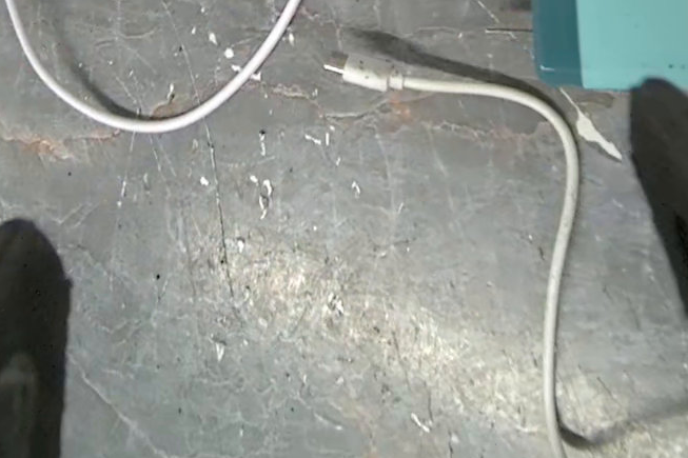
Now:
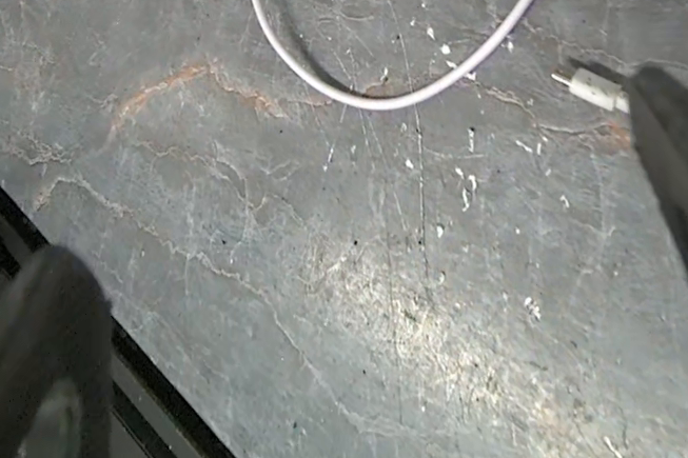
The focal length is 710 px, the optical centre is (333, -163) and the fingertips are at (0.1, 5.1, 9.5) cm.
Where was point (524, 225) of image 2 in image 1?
[319, 221]
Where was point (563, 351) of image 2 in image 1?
[366, 339]
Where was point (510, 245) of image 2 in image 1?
[308, 244]
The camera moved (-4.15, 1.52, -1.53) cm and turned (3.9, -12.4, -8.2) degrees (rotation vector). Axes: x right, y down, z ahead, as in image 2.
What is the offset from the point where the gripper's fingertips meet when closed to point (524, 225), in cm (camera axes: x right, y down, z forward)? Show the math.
In image 1: (319, 221)
Lens distortion: small
Without the rotation = (319, 221) rotated by (-3.9, 12.4, 8.2) degrees = (415, 296)
Parallax in x = 415 - 524 = -109 px
Pixels from centre = 415 - 333 = 82 px
Depth = (focal length * move right - pixels from centre * move ahead) / parallax = (710 * (-4.15) - 82 * (-1.53)) / (-109) = (-2946.5 - (-125.46)) / (-109) = -2821.04 / (-109) = 25.9 cm
Right of the camera: about 7.0 cm
Down from the camera: about 13.2 cm
From the fingertips = (right, down, depth) - fingertips = (7.0, 13.2, 25.9) - (0.1, 5.1, 9.5) = (6.9, 8.1, 16.4) cm
Between the fingers? no
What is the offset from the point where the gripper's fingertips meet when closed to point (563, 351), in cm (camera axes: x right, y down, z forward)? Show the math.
In image 1: (366, 339)
Lens distortion: small
Without the rotation = (366, 339) rotated by (-3.9, 12.4, 8.2) degrees = (447, 439)
Parallax in x = 447 - 563 = -116 px
Pixels from centre = 447 - 333 = 114 px
Depth = (focal length * move right - pixels from centre * move ahead) / parallax = (710 * (-4.15) - 114 * (-1.53)) / (-116) = (-2946.5 - (-174.42)) / (-116) = -2772.08 / (-116) = 23.9 cm
Right of the camera: about 7.8 cm
Down from the camera: about 16.1 cm
From the fingertips = (right, down, depth) - fingertips = (7.8, 16.1, 23.9) - (0.1, 5.1, 9.5) = (7.7, 11.0, 14.4) cm
Between the fingers? no
